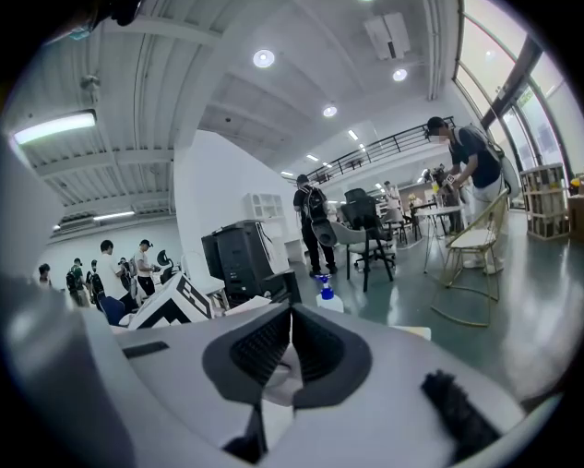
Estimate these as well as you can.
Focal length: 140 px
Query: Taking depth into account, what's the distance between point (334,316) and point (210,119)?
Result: approx 6.55 metres
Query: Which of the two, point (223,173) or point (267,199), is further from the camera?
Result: Point (267,199) is further away.
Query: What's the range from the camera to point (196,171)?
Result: It's about 2.23 metres away.
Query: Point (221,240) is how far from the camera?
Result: Its depth is about 1.68 metres.
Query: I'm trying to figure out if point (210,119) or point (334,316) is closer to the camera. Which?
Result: Point (334,316) is in front.
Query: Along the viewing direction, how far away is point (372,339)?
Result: Approximately 0.06 metres.
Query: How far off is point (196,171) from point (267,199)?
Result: Best guess: 1.70 metres.
